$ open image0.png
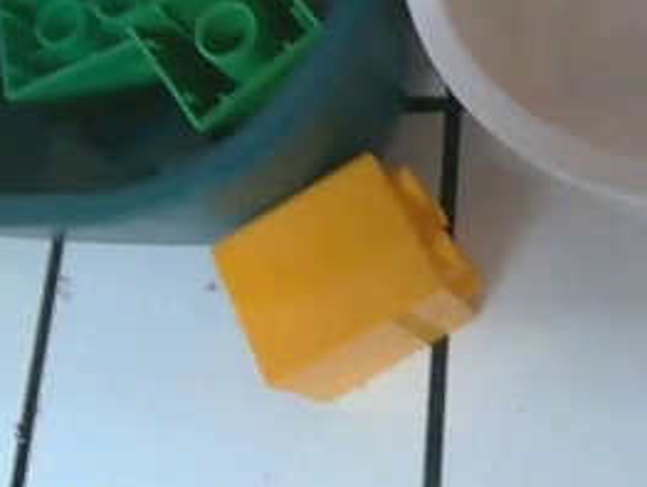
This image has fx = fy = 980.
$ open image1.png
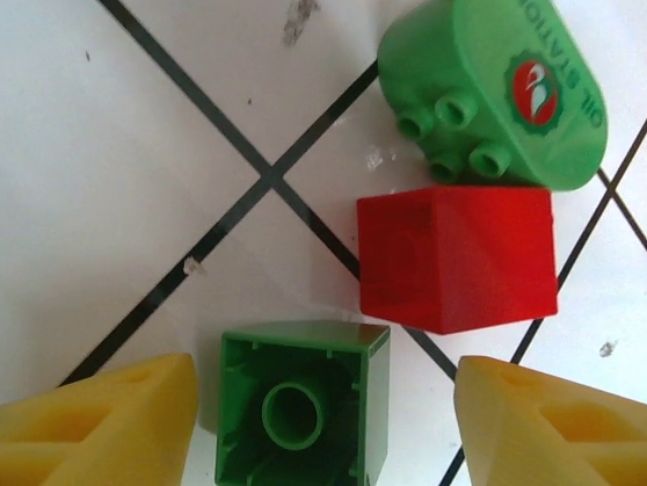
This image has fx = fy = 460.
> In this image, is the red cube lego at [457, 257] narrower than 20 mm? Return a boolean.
false
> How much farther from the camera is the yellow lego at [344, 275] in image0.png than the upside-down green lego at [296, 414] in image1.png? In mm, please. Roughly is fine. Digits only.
93
